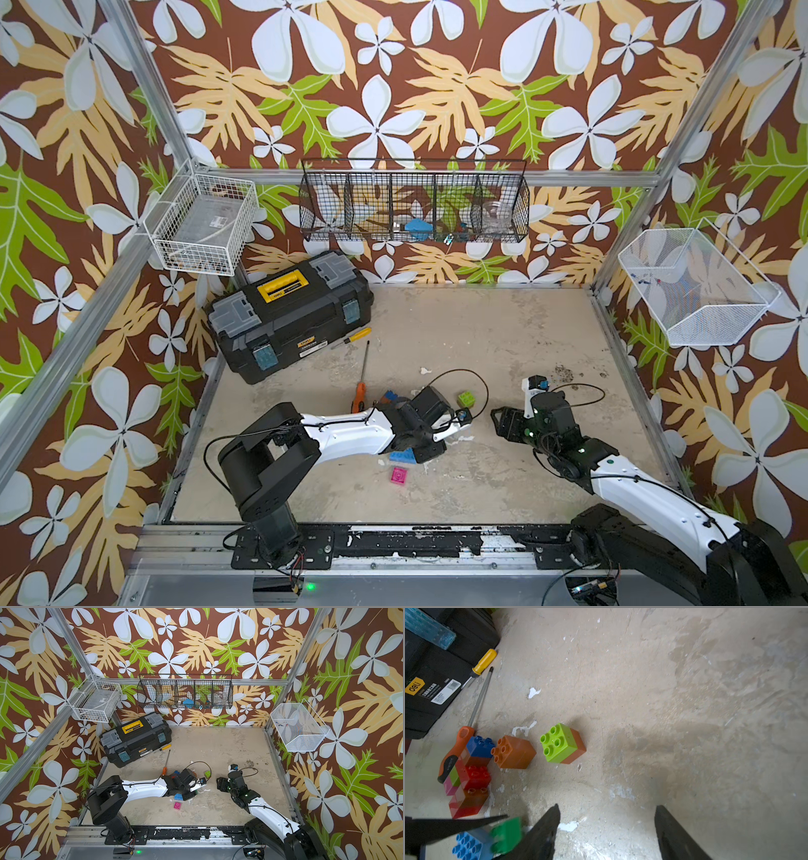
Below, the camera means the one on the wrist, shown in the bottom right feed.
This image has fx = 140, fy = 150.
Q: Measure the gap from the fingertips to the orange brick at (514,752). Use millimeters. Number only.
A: 160
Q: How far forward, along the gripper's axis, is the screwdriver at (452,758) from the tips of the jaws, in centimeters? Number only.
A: 15.9
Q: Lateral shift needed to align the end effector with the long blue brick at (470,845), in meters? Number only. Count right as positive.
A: -0.194
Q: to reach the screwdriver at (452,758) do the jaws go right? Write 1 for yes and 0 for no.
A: 0
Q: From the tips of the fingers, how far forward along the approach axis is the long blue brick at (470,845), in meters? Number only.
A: 0.049
